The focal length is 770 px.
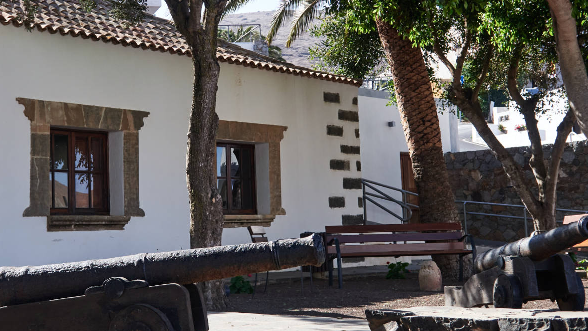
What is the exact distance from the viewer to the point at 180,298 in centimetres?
402

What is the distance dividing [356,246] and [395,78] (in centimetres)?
321

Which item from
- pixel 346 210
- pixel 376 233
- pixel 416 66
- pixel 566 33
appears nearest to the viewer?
pixel 566 33

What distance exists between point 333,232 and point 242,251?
528 centimetres

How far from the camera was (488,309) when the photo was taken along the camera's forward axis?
485 centimetres

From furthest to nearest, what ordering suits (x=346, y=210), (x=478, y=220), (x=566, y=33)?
(x=478, y=220)
(x=346, y=210)
(x=566, y=33)

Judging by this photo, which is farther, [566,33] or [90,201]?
[90,201]

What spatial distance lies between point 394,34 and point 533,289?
609 centimetres

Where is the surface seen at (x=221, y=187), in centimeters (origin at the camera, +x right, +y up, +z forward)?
(-107, -33, 1138)

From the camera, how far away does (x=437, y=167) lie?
10877mm

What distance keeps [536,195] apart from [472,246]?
5.61 meters

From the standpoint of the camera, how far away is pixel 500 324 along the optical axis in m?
4.16

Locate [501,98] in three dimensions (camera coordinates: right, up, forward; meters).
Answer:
(7.26, 2.38, 27.57)

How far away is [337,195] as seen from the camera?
1277cm

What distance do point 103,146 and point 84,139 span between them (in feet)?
1.06

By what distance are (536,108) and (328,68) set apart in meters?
4.17

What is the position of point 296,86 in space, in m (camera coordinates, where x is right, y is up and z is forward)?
(0.04, 1.26, 12.29)

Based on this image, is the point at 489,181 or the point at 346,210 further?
the point at 489,181

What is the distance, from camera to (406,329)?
4.32 metres

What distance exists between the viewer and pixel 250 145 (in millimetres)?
11774

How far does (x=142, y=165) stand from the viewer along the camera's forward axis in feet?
32.9

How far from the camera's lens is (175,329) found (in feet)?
13.2

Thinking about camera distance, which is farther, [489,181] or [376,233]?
[489,181]
